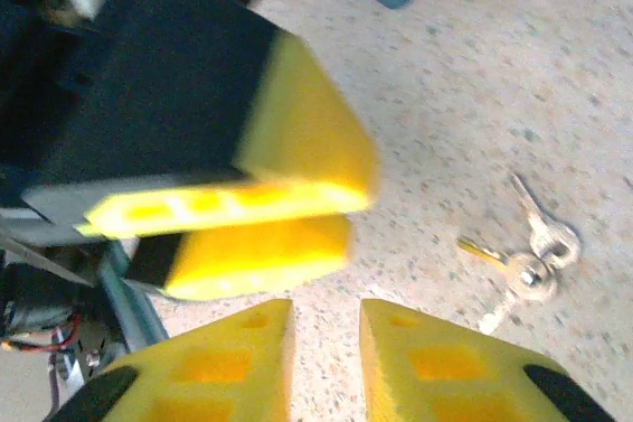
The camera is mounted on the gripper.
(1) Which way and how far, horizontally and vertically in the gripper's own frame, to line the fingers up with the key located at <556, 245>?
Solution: Move the gripper 89 millimeters right and 32 millimeters down.
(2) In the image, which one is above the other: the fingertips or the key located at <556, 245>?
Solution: In the image, the key located at <556, 245> is above the fingertips.
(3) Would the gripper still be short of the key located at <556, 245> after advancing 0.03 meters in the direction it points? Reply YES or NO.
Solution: YES
